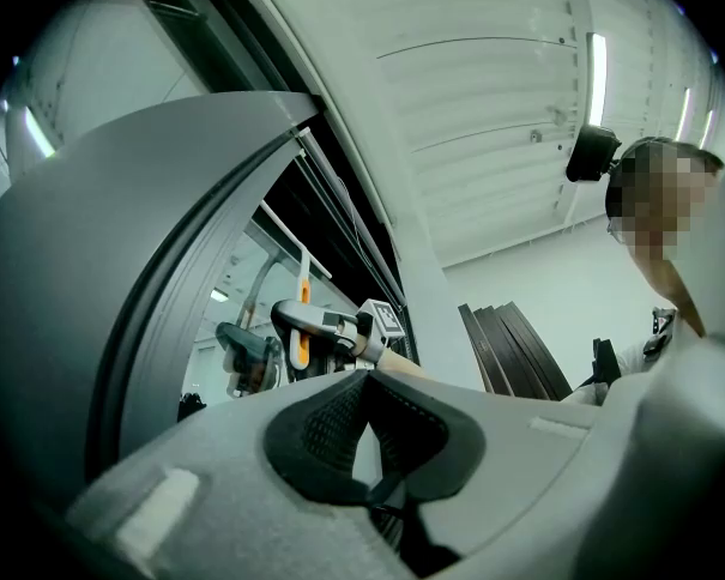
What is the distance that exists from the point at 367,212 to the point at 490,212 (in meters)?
1.38

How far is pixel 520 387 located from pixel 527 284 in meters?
1.54

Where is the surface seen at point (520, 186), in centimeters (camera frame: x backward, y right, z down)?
(-128.7, 158.0, -102.3)

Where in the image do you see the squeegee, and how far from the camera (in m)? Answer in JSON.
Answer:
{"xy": [296, 334], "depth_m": 0.203}

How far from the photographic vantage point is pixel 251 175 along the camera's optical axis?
153mm

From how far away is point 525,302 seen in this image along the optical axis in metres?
1.51

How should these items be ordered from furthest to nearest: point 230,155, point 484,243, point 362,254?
point 484,243 → point 362,254 → point 230,155

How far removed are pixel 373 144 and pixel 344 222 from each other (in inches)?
34.14

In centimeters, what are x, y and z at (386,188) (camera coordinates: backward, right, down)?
(-111.7, 16.2, -68.8)

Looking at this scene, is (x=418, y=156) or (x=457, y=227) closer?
(x=418, y=156)

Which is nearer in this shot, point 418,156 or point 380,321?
point 380,321

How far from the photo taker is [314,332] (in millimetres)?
205

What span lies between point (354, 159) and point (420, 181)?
67.5 cm

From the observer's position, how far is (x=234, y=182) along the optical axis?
13.1 cm

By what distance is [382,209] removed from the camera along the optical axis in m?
1.19

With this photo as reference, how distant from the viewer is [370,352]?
0.21 m

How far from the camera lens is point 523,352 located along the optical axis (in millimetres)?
700

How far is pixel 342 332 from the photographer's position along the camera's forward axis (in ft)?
0.72
